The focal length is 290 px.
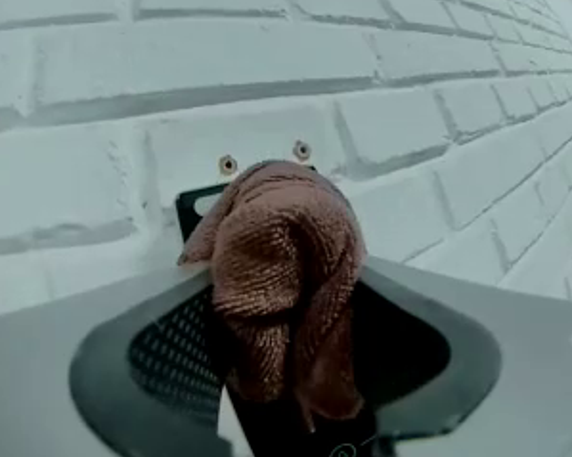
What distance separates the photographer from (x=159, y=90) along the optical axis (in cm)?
14.0

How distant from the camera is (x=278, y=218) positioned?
3.55 inches

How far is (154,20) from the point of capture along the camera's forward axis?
13.8cm

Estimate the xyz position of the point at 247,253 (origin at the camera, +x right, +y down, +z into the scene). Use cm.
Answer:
(-1.2, 0.8, 9.3)

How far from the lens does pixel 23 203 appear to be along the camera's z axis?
0.372 ft

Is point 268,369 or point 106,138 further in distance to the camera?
point 106,138

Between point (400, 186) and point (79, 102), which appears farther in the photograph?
point (400, 186)

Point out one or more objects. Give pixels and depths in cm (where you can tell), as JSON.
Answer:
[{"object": "black panel", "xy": [314, 446]}, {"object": "cloth", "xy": [282, 278], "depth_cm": 9.5}]

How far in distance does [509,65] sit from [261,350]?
1.580 ft

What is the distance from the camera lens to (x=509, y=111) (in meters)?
0.286

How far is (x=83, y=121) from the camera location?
0.124m

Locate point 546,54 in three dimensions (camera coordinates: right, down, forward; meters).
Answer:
(0.581, -0.323, 0.422)

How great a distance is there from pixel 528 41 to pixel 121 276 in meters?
0.720

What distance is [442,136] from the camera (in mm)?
224

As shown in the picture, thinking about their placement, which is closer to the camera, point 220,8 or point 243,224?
point 243,224

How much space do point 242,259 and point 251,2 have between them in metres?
0.186

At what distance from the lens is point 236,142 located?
0.156 m

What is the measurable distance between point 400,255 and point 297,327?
115mm
